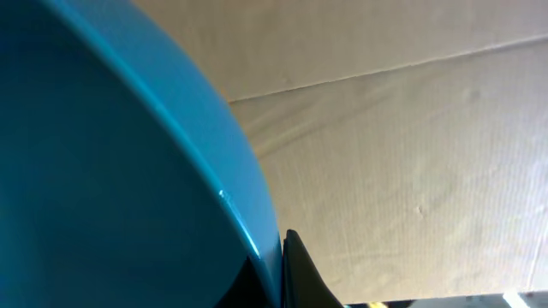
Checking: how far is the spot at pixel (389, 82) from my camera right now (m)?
Roughly 0.321 m from the viewpoint.
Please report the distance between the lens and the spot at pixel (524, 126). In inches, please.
Around 12.9 in.
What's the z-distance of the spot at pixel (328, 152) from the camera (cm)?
About 36.9 cm from the camera.
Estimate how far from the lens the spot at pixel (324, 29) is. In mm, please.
It's roughly 304 mm from the lens.
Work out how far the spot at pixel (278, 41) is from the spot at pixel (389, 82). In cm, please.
I'd say 13.6 cm.
